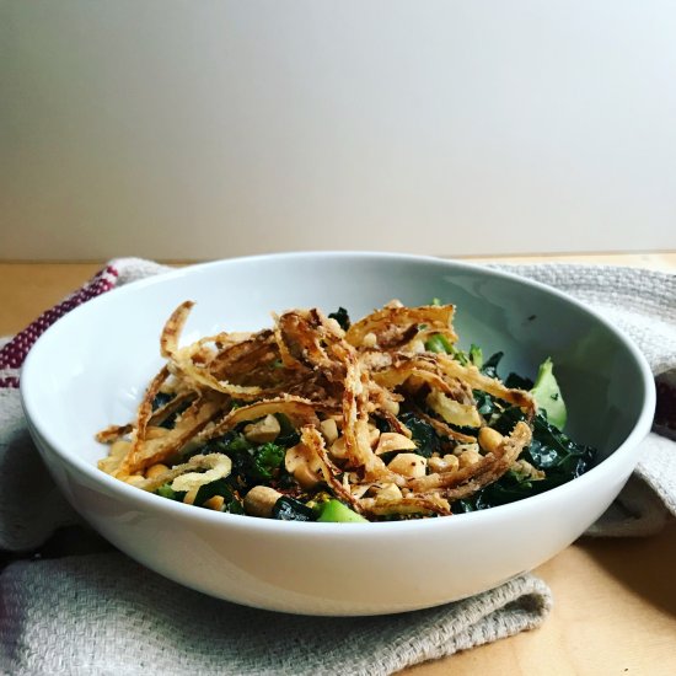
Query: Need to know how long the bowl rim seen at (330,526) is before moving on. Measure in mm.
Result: 185 millimetres
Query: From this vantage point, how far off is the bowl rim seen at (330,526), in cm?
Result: 35.8 centimetres
